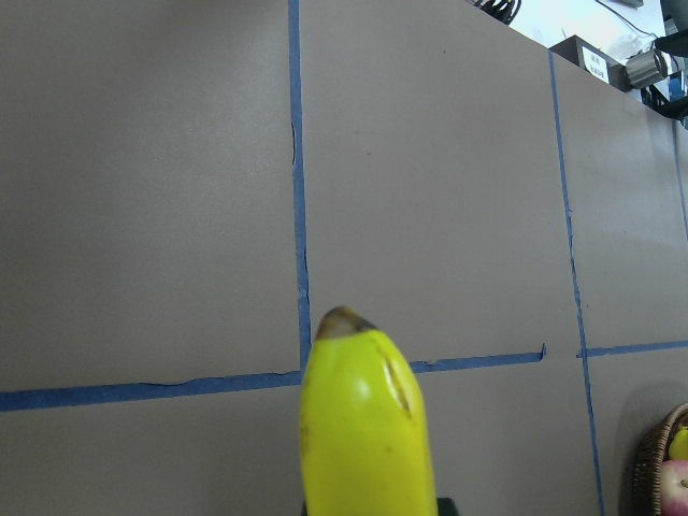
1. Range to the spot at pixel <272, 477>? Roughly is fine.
0.34 m.
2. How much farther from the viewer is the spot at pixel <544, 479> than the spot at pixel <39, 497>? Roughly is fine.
0.26 m.
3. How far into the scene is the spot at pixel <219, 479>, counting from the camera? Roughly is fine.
0.31 m.
